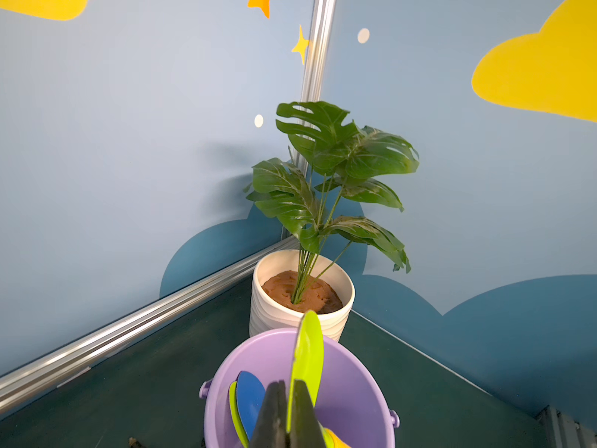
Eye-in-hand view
What's the distance to the surface at (158, 35) from the camera position?
Answer: roughly 36.1 cm
What's the distance to the surface at (123, 427) from the camera position?
Answer: roughly 35.0 cm
What's the distance to the surface at (561, 66) from the camera position?
Answer: roughly 42.8 cm
What's the distance to the surface at (330, 189) from the camera position?
Answer: roughly 49.9 cm
What's the distance to the surface at (205, 181) from the camera position?
Answer: roughly 49.4 cm
What's the distance to the surface at (152, 80) from the camera position?
Answer: roughly 37.1 cm
Please tell me the depth of the surface at (8, 312) as seen from the camera.
Answer: roughly 31.4 cm
